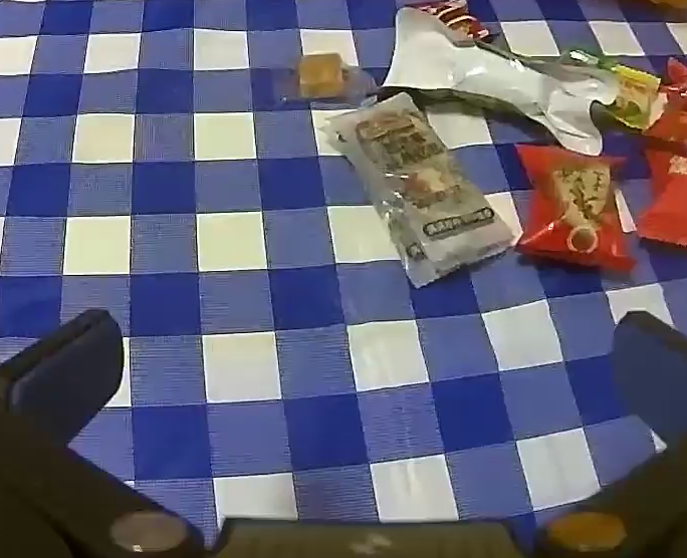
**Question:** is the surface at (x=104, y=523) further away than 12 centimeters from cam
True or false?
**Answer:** False.

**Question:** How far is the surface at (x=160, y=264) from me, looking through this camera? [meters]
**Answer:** The depth is 0.298 meters.

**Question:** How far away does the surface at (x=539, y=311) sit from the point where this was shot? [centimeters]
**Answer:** The surface at (x=539, y=311) sits about 30.2 centimeters away.

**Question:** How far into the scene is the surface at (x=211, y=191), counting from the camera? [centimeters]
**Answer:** It's 31.8 centimeters away.

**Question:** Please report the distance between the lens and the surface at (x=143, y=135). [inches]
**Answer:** Roughly 12.9 inches from the viewpoint.

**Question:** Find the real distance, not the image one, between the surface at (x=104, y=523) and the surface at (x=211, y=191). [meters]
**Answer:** My estimate is 0.261 meters.

